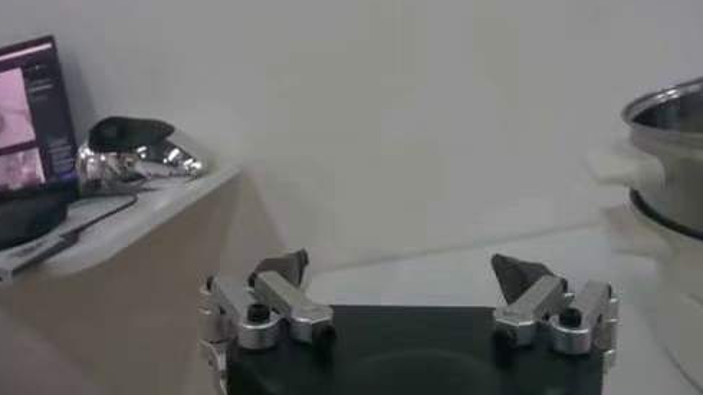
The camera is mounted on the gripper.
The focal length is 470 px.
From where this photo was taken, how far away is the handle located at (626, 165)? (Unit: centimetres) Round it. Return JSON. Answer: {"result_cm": 34}
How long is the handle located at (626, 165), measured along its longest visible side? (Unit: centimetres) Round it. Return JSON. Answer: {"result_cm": 6}
